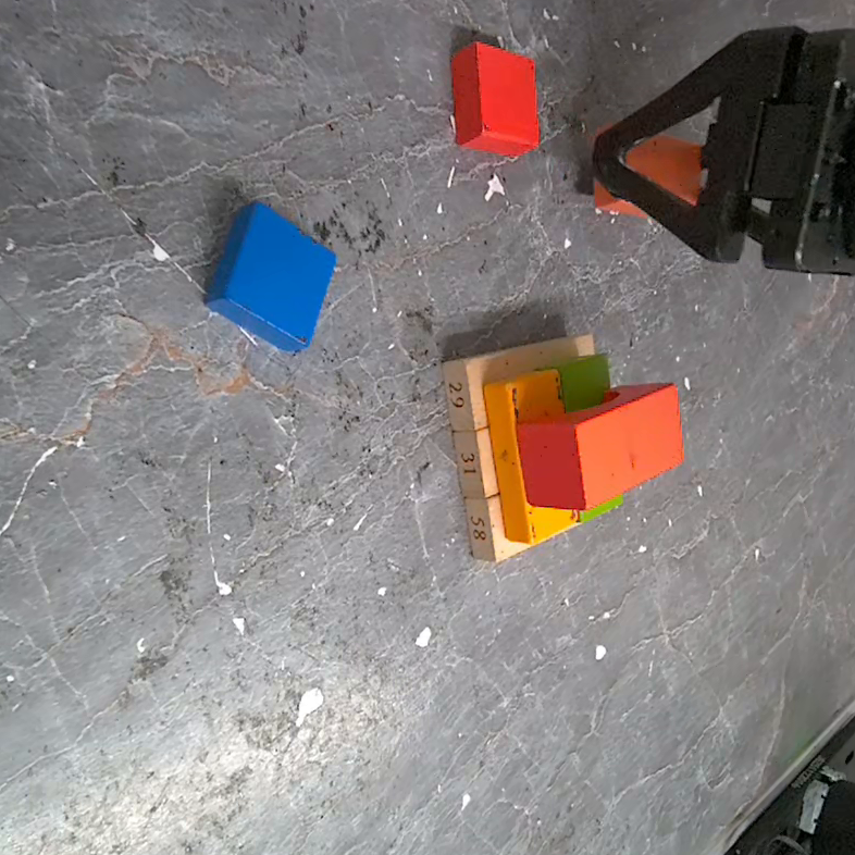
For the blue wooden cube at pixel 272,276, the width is 31 mm.
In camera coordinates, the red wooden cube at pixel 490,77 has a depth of 265 mm.
